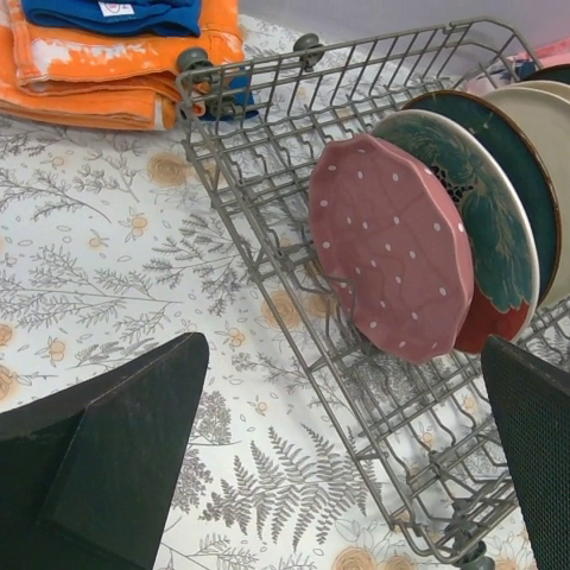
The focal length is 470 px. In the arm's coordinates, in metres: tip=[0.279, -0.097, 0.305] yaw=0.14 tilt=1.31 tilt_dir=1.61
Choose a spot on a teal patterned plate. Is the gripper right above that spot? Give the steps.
Teal patterned plate: pixel (506, 267)
Where the gripper would land: (229, 436)
Gap right in the picture ≈ 0.171 m
Gap up in the picture ≈ 0.112 m
Picture right, in the arm's axes = (cos(yaw), sin(yaw)) = (cos(0.14), sin(0.14)) = (0.990, 0.140)
Picture up, in the arm's axes = (-sin(yaw), cos(yaw)) = (-0.140, 0.990)
Move = gap right · picture right + gap up · picture up = 0.171 · (0.990, 0.140) + 0.112 · (-0.140, 0.990) = (0.154, 0.135) m
Target = tip + move = (0.279, -0.097) + (0.154, 0.135) = (0.433, 0.038) m
Distance to move = √(0.154² + 0.135²) = 0.205 m
Lined up (within 0.02 m)? 0.205 ≥ 0.02, so no
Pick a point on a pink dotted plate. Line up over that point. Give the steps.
Pink dotted plate: pixel (391, 240)
Where the gripper would land: (229, 436)
Gap right in the picture ≈ 0.096 m
Gap up in the picture ≈ 0.142 m
Picture right, in the arm's axes = (cos(yaw), sin(yaw)) = (cos(0.14), sin(0.14)) = (0.990, 0.140)
Picture up, in the arm's axes = (-sin(yaw), cos(yaw)) = (-0.140, 0.990)
Move = gap right · picture right + gap up · picture up = 0.096 · (0.990, 0.140) + 0.142 · (-0.140, 0.990) = (0.075, 0.154) m
Target = tip + move = (0.279, -0.097) + (0.075, 0.154) = (0.354, 0.057) m
Distance to move = √(0.075² + 0.154²) = 0.171 m
Lined up before the move (within 0.02 m)? 0.171 ≥ 0.02, so no
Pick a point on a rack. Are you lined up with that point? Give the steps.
Rack: pixel (422, 438)
Where the gripper would land: (229, 436)
Gap right in the picture ≈ 0.181 m
Gap up in the picture ≈ 0.006 m
Picture right, in the arm's axes = (cos(yaw), sin(yaw)) = (cos(0.14), sin(0.14)) = (0.990, 0.140)
Picture up, in the arm's axes = (-sin(yaw), cos(yaw)) = (-0.140, 0.990)
Move = gap right · picture right + gap up · picture up = 0.181 · (0.990, 0.140) + 0.006 · (-0.140, 0.990) = (0.178, 0.031) m
Target = tip + move = (0.279, -0.097) + (0.178, 0.031) = (0.457, -0.066) m
Distance to move = √(0.178² + 0.031²) = 0.181 m
Lined up (within 0.02 m)? 0.181 ≥ 0.02, so no
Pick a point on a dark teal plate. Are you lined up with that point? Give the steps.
Dark teal plate: pixel (480, 118)
Where the gripper would land: (229, 436)
Gap right in the picture ≈ 0.139 m
Gap up in the picture ≈ 0.219 m
Picture right, in the arm's axes = (cos(yaw), sin(yaw)) = (cos(0.14), sin(0.14)) = (0.990, 0.140)
Picture up, in the arm's axes = (-sin(yaw), cos(yaw)) = (-0.140, 0.990)
Move = gap right · picture right + gap up · picture up = 0.139 · (0.990, 0.140) + 0.219 · (-0.140, 0.990) = (0.107, 0.236) m
Target = tip + move = (0.279, -0.097) + (0.107, 0.236) = (0.386, 0.139) m
Distance to move = √(0.107² + 0.236²) = 0.259 m
Lined up (within 0.02 m)? 0.259 ≥ 0.02, so no
